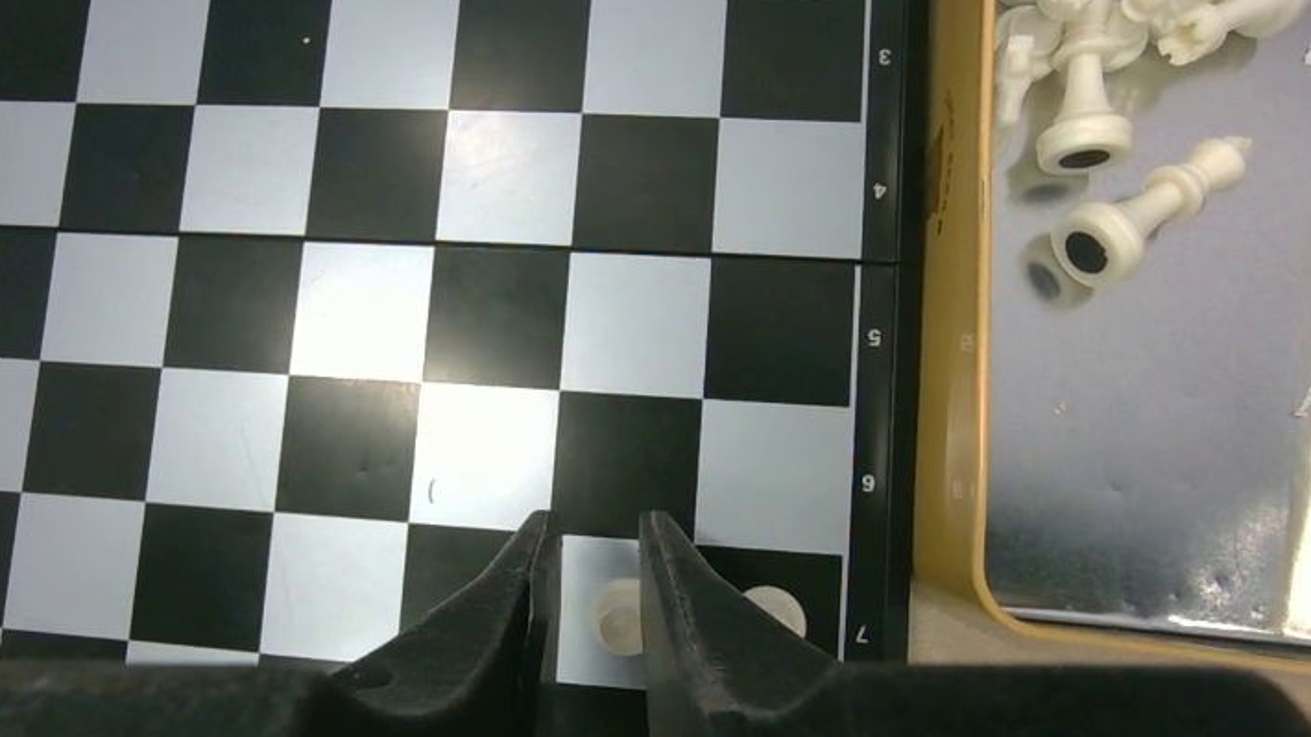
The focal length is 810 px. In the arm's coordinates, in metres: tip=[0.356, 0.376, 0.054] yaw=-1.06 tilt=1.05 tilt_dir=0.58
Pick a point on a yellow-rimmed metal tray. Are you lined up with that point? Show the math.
Yellow-rimmed metal tray: at (1177, 451)
Going straight down, the gripper lands at: (613, 532)
Offset right in the image ≈ 0.126 m
Offset up in the image ≈ 0.018 m
Image right, in the arm's axes = (cos(yaw), sin(yaw)) = (cos(-1.06), sin(-1.06)) = (0.489, -0.872)
Image up, in the arm's axes = (-sin(yaw), cos(yaw)) = (0.872, 0.489)
Move = offset right · image right + offset up · image up = 0.126 · (0.489, -0.872) + 0.018 · (0.872, 0.489) = (0.077, -0.101) m
Goal = tip + move = (0.356, 0.376) + (0.077, -0.101) = (0.433, 0.275) m
Distance to move = √(0.077² + (-0.101)²) = 0.127 m
Lined up (within 0.02 m)? 0.127 ≥ 0.02, so no
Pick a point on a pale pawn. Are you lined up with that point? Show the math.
Pale pawn: at (617, 617)
Going straight down, the gripper lands at: (613, 532)
Offset right in the image ≈ 0.001 m
Offset up in the image ≈ -0.018 m
Image right, in the arm's axes = (cos(yaw), sin(yaw)) = (cos(-1.06), sin(-1.06)) = (0.489, -0.872)
Image up, in the arm's axes = (-sin(yaw), cos(yaw)) = (0.872, 0.489)
Move = offset right · image right + offset up · image up = 0.001 · (0.489, -0.872) + (-0.018) · (0.872, 0.489) = (-0.015, -0.010) m
Goal = tip + move = (0.356, 0.376) + (-0.015, -0.010) = (0.341, 0.366) m
Distance to move = √((-0.015)² + (-0.010)²) = 0.018 m
Lined up (within 0.02 m)? 0.018 < 0.02, so yes
